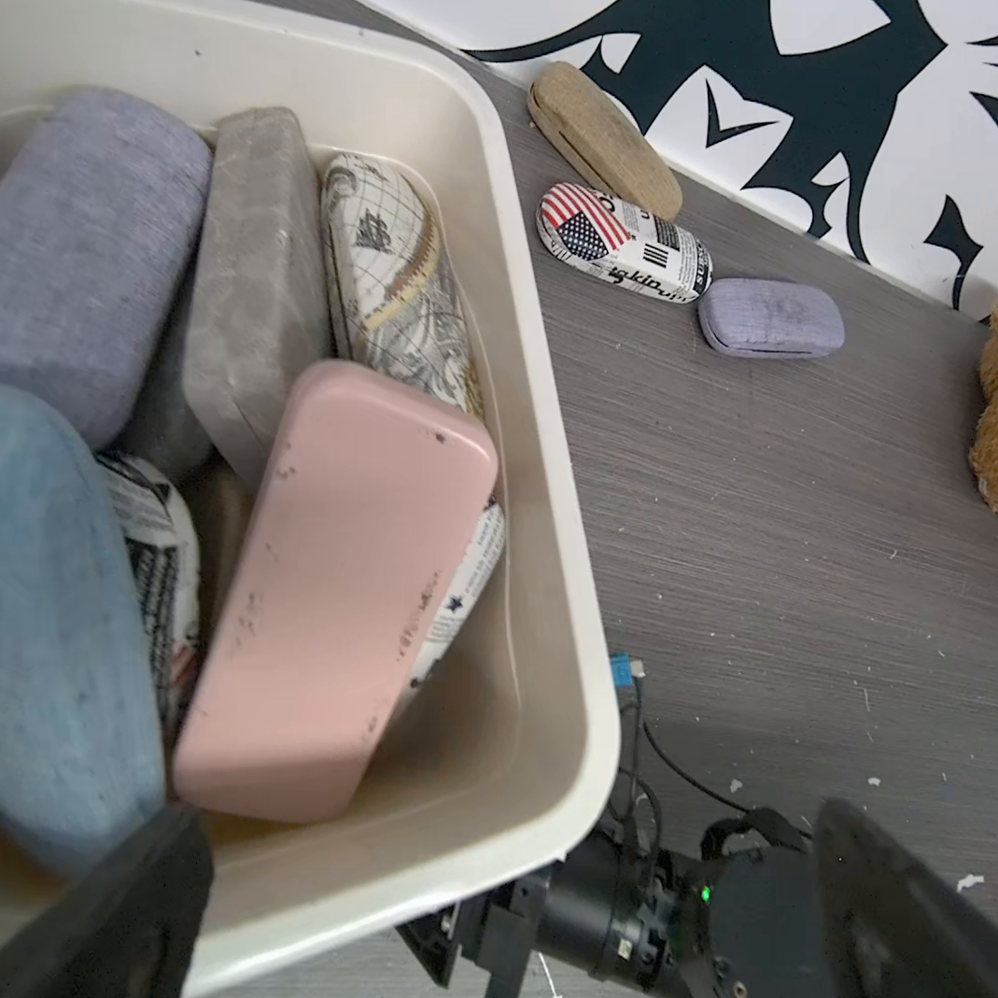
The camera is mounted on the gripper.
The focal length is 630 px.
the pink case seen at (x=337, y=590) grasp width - 2.4 inches
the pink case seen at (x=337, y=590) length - 5.2 inches
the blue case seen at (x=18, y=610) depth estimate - 5.8 inches
